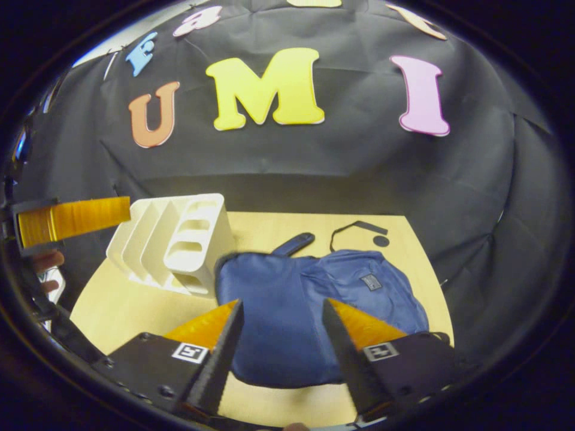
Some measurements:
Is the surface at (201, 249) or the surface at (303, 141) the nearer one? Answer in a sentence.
The surface at (201, 249) is in front.

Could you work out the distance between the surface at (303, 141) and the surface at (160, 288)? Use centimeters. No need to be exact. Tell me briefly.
Looks like 67 cm.

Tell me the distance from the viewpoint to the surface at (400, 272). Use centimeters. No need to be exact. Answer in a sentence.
I'd say 41 cm.

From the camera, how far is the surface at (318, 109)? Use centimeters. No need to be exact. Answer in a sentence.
I'd say 51 cm.

